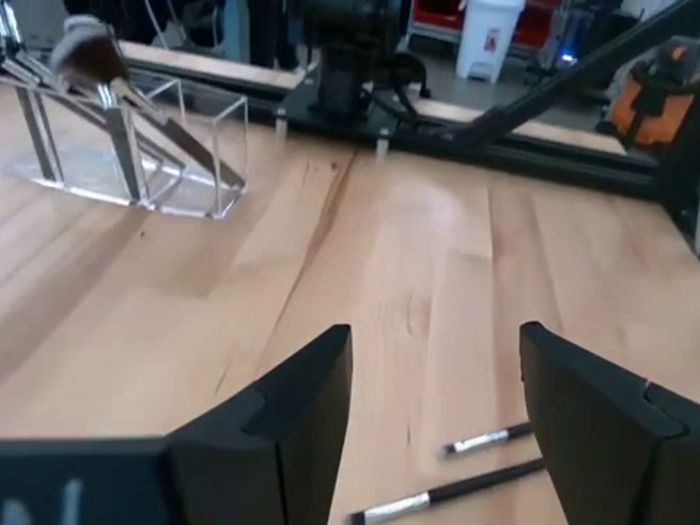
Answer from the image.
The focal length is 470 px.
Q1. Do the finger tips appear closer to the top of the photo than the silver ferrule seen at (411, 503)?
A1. Yes.

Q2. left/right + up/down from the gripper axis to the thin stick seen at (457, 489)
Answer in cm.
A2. 1.9 cm right; 11.7 cm down.

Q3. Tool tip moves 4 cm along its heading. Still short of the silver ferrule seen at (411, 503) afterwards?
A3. Yes.

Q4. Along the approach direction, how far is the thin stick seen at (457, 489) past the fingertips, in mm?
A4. 74 mm.

